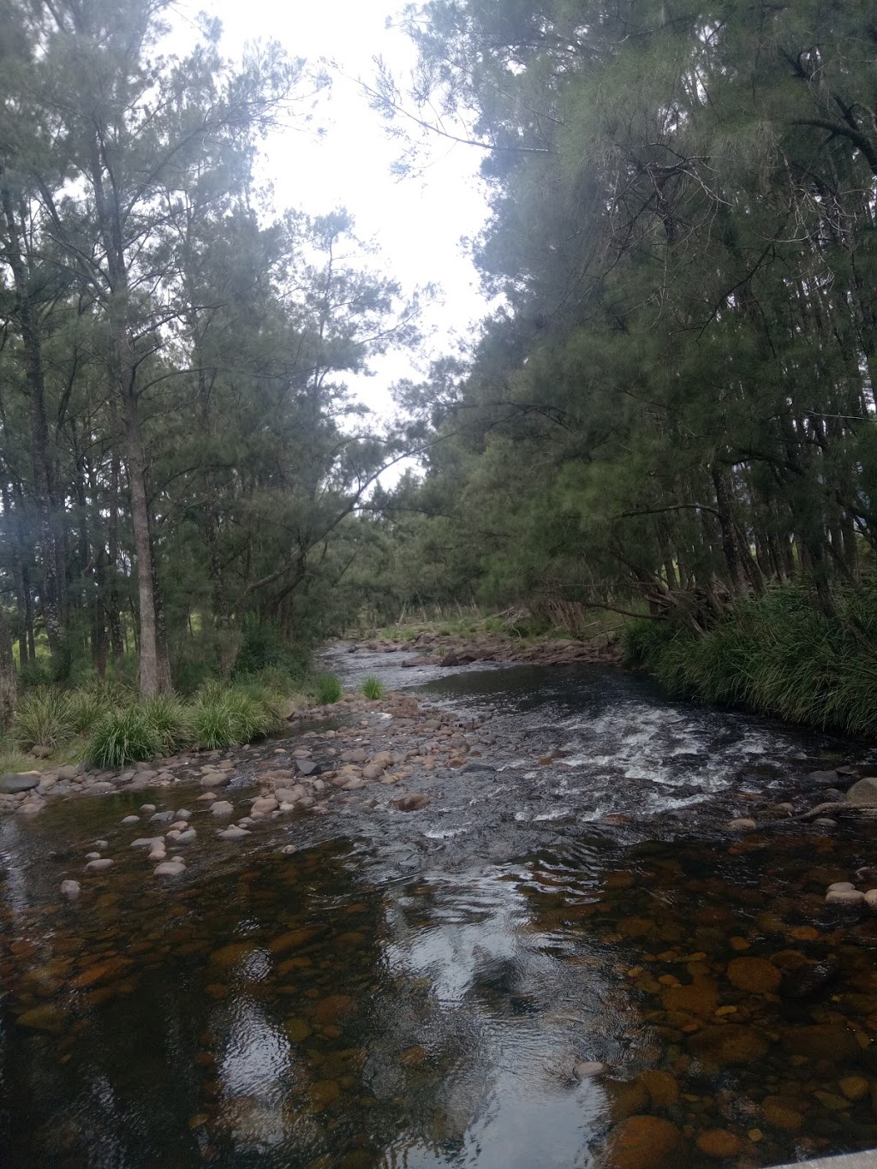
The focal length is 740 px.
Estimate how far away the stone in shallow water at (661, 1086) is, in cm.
301.6
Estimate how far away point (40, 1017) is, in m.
3.90
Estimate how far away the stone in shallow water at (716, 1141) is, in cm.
268.8
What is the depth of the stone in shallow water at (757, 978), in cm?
379.5
